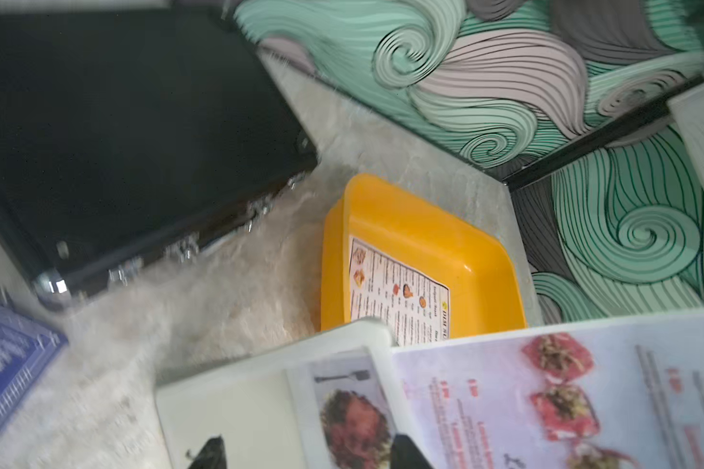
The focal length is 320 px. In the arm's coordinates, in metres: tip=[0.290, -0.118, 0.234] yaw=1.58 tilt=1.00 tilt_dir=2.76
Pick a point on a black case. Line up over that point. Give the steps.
Black case: pixel (113, 129)
Where the gripper would land: (173, 429)
Offset right in the image ≈ -0.090 m
Offset up in the image ≈ 0.212 m
Image right, in the arm's axes = (cos(yaw), sin(yaw)) = (cos(1.58), sin(1.58)) = (-0.009, 1.000)
Image up, in the arm's axes = (-sin(yaw), cos(yaw)) = (-1.000, -0.009)
Move = offset right · image right + offset up · image up = -0.090 · (-0.009, 1.000) + 0.212 · (-1.000, -0.009) = (-0.211, -0.092) m
Goal = tip + move = (0.290, -0.118) + (-0.211, -0.092) = (0.079, -0.210) m
Length of the move = √((-0.211)² + (-0.092)²) = 0.230 m
Lined up to begin with (within 0.02 m)? 0.230 ≥ 0.02, so no
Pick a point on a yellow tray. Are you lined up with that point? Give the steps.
Yellow tray: pixel (409, 229)
Where the gripper would land: (173, 429)
Offset right in the image ≈ 0.301 m
Offset up in the image ≈ 0.254 m
Image right, in the arm's axes = (cos(yaw), sin(yaw)) = (cos(1.58), sin(1.58)) = (-0.009, 1.000)
Image up, in the arm's axes = (-sin(yaw), cos(yaw)) = (-1.000, -0.009)
Move = offset right · image right + offset up · image up = 0.301 · (-0.009, 1.000) + 0.254 · (-1.000, -0.009) = (-0.257, 0.299) m
Goal = tip + move = (0.290, -0.118) + (-0.257, 0.299) = (0.033, 0.181) m
Length of the move = √((-0.257)² + 0.299²) = 0.394 m
Lined up (within 0.02 m)? 0.394 ≥ 0.02, so no
